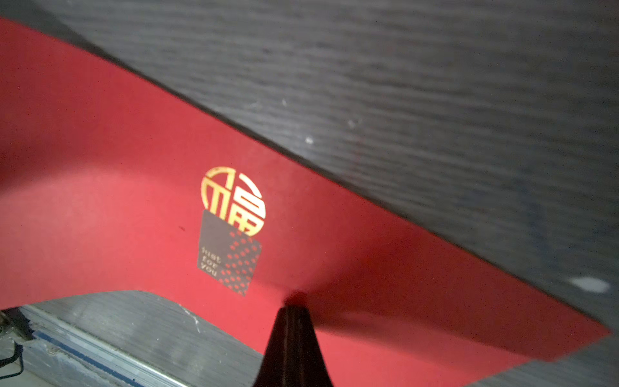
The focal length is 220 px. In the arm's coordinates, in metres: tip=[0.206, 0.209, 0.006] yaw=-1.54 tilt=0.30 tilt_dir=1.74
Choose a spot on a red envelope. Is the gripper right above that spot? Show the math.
Red envelope: pixel (114, 155)
Spot straight below the gripper: (302, 318)
Error right in the picture ≈ -0.065 m
Error up in the picture ≈ 0.066 m
Picture right, in the arm's axes = (cos(yaw), sin(yaw)) = (cos(-1.54), sin(-1.54)) = (0.031, -1.000)
Picture up, in the arm's axes = (-sin(yaw), cos(yaw)) = (1.000, 0.031)
Move = error right * picture right + error up * picture up = -0.065 * (0.031, -1.000) + 0.066 * (1.000, 0.031) = (0.064, 0.067) m
New position = tip + move = (0.206, 0.209) + (0.064, 0.067) = (0.270, 0.276) m
Distance to move = sqrt(0.064^2 + 0.067^2) = 0.093 m
Lined up (within 0.02 m)? 0.093 >= 0.02, so no
